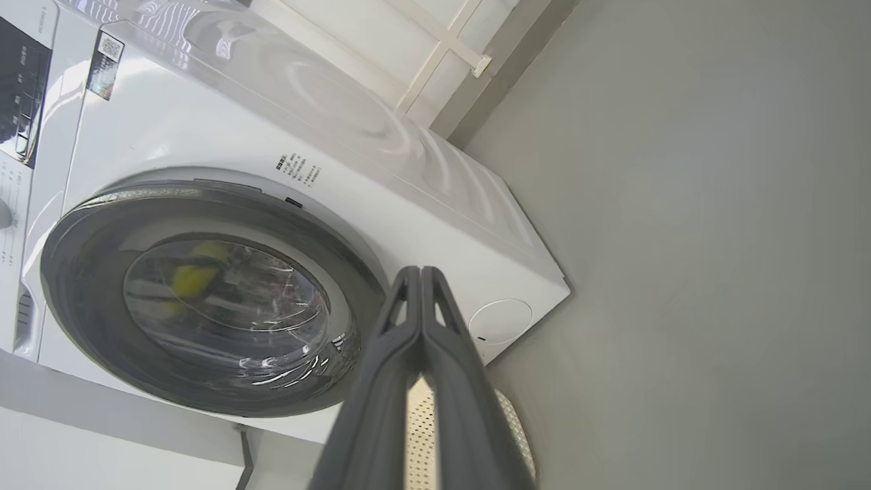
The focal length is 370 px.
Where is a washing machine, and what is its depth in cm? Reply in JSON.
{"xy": [205, 195], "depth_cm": 39.1}
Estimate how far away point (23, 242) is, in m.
0.46
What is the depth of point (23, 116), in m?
0.38
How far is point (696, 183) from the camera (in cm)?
48.6
